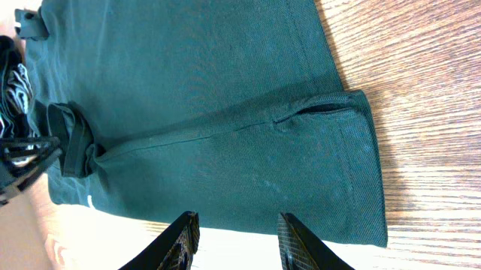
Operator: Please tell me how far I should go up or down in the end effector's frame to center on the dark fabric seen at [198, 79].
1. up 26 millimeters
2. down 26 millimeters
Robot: 1. up 26 millimeters
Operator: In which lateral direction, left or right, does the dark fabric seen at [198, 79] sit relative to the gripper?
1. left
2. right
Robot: 1. left
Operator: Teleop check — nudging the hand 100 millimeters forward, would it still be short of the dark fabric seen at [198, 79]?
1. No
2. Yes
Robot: 2. Yes
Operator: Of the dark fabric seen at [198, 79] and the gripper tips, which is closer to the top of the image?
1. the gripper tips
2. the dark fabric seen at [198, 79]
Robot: 2. the dark fabric seen at [198, 79]
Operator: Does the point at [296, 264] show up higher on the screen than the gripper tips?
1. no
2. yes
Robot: 1. no
